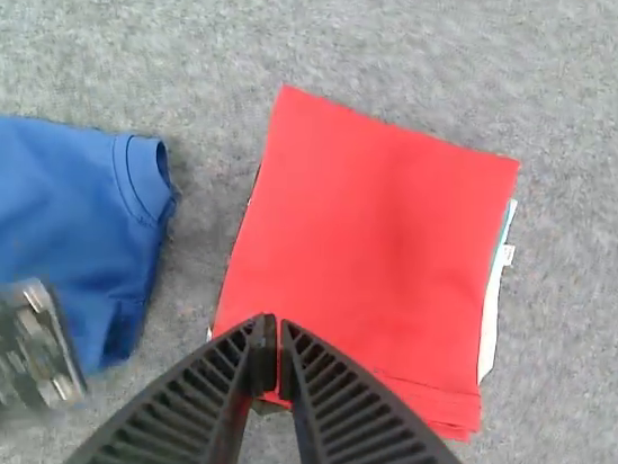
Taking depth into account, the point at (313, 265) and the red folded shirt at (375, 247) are 3.8 cm apart.
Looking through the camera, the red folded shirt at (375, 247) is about 28.7 cm away.
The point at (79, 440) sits 28.7 cm from the camera.
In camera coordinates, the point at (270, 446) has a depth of 31.2 cm.
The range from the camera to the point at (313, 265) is 27.5 cm.
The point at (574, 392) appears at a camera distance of 37.2 cm.
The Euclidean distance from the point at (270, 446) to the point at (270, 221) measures 14.3 cm.
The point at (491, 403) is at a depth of 35.3 cm.
